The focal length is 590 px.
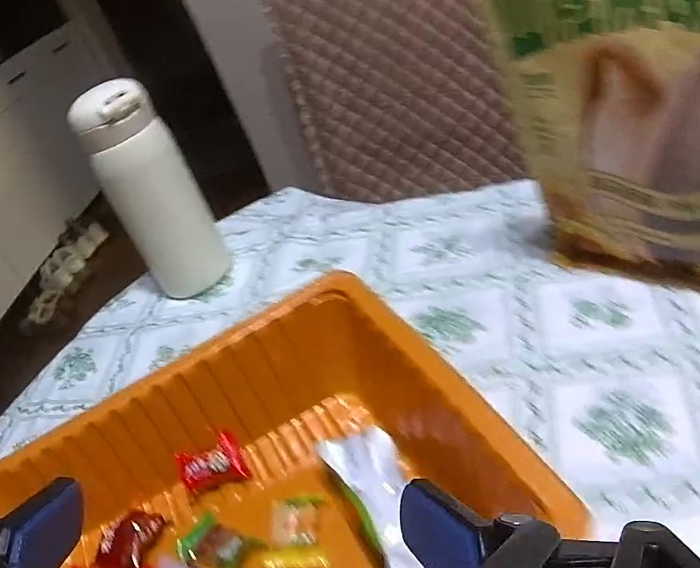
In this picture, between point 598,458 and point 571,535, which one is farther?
point 598,458

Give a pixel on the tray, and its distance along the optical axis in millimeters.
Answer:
(244, 368), 327 millimeters

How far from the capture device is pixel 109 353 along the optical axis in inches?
17.93

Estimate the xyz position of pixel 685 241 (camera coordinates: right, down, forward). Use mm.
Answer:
(204, -30, 320)

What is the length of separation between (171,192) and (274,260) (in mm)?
101

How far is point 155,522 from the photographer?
11.91 inches

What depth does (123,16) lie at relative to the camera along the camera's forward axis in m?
2.71

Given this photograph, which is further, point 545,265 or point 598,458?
point 545,265

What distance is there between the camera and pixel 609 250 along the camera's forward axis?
36.5 cm

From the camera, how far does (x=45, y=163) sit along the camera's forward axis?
228.6 centimetres

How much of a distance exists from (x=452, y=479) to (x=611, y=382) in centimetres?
11.2

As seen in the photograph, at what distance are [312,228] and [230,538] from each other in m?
0.30

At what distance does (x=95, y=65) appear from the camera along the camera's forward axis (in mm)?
2677

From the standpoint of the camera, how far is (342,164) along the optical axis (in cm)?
110.4

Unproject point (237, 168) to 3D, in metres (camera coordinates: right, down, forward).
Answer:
(-0.476, -0.505, 2.530)

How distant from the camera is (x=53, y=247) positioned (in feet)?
7.50

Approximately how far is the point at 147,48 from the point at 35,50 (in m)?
0.65

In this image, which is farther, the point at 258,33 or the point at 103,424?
the point at 258,33
